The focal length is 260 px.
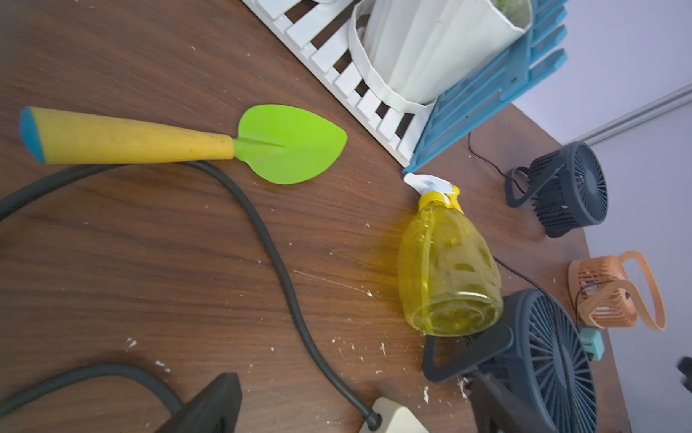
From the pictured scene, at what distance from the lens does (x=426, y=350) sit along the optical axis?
25.8 cm

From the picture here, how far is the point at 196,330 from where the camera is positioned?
174 millimetres

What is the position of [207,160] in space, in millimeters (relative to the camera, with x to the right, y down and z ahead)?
(-113, -41, 216)

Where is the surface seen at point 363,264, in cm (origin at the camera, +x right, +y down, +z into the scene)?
(1.8, 4.7, 25.6)

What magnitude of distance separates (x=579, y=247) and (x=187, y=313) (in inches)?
29.55

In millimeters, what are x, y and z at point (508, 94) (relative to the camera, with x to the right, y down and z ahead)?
(137, -95, 217)

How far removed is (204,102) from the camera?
0.763ft

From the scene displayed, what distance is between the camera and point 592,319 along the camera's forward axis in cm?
45.1

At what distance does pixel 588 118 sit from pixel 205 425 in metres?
0.918

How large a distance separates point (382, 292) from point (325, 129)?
0.166m

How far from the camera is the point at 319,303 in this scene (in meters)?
0.222

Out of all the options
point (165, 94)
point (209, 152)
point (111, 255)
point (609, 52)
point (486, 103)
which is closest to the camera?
point (111, 255)

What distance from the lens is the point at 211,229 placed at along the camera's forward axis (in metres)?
0.200

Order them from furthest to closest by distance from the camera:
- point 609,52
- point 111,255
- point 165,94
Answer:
point 609,52, point 165,94, point 111,255

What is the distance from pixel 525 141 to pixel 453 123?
1.403ft

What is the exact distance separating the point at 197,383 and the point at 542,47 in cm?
34.8

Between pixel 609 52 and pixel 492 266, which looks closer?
pixel 492 266

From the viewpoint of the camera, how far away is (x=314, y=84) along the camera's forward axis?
297mm

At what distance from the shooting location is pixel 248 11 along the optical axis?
281 millimetres

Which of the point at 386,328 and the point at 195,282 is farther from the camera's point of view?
the point at 386,328

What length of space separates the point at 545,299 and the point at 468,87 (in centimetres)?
22.1

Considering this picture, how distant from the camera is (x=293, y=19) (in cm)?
28.6

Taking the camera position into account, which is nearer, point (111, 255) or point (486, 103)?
point (111, 255)
